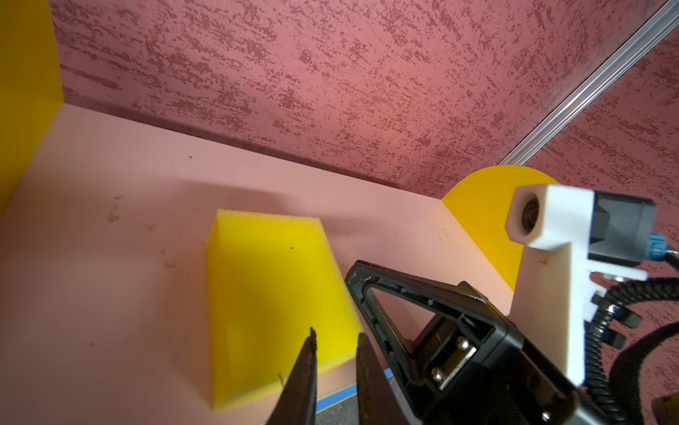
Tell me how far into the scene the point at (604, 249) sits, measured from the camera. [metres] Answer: 0.112 m.
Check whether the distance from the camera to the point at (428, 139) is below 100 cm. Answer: Yes.
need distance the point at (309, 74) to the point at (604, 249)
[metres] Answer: 0.304 m.
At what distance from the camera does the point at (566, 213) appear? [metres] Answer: 0.120 m.
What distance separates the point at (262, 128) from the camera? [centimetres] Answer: 33.0 cm.
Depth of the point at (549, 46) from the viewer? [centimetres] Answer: 41.6 cm.
